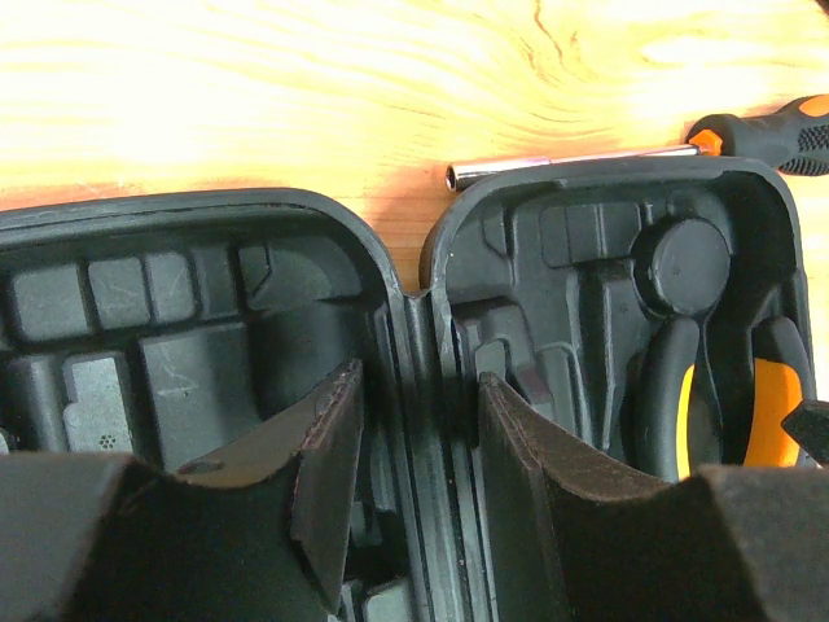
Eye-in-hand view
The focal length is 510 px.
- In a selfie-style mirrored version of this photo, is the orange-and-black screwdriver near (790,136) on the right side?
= no
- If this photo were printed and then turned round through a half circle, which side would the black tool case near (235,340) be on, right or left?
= right
